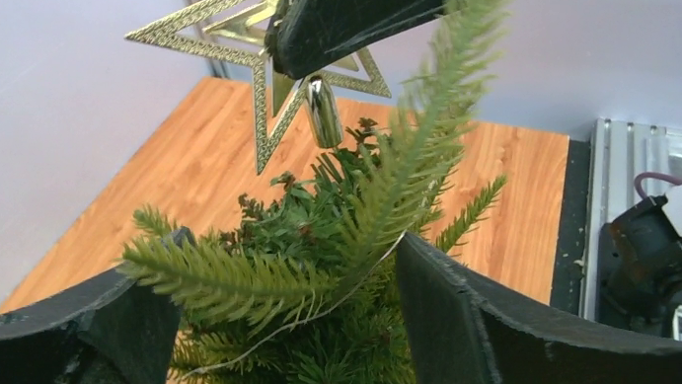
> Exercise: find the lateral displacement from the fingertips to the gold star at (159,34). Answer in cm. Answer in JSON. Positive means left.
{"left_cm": 3.4}
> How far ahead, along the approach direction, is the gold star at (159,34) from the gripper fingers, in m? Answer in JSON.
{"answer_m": 0.020}
